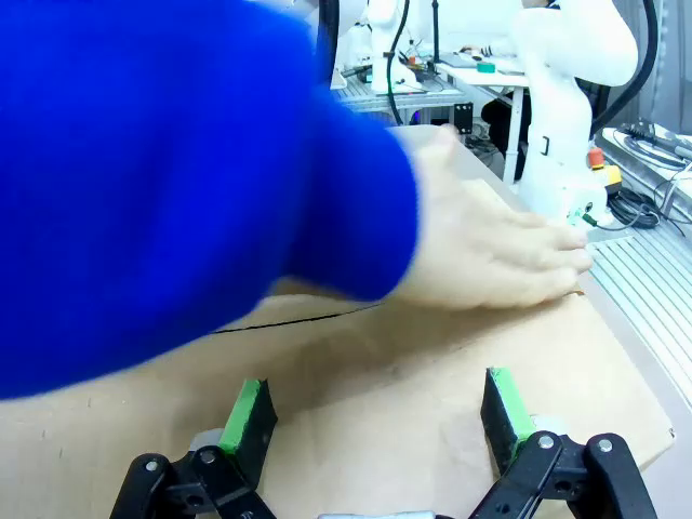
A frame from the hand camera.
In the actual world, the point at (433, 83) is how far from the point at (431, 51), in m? approx. 0.568 metres
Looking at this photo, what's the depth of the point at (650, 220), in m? approx. 0.645 metres
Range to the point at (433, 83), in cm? approx. 161.9 centimetres
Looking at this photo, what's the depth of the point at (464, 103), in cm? approx. 149.8 centimetres
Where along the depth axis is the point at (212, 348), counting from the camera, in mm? approx. 306 millimetres
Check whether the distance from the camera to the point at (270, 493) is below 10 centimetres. no
